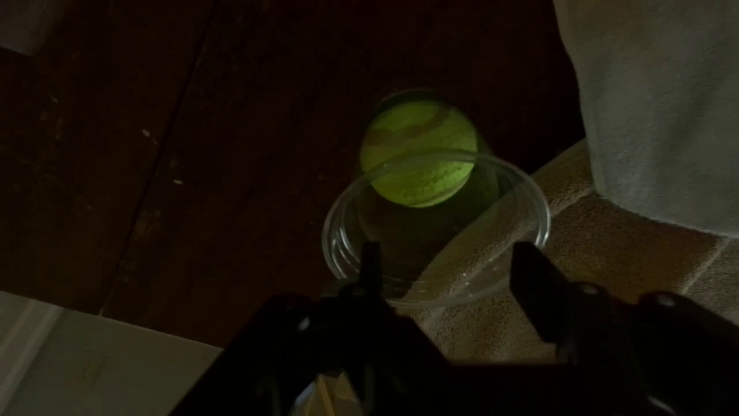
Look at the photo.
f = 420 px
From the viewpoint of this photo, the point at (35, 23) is 208 millimeters away.
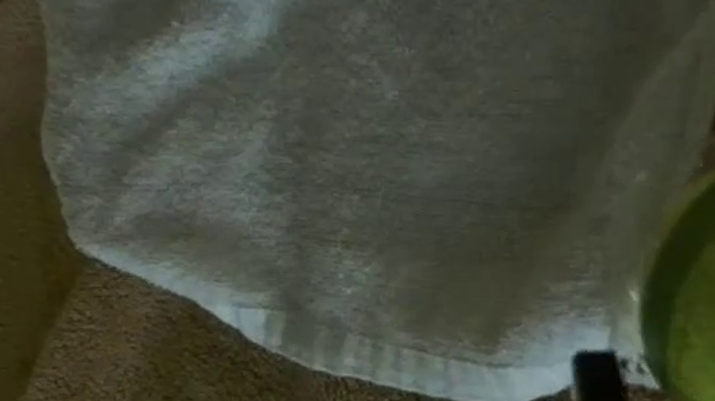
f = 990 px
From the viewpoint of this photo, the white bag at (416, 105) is 322 millimeters away.
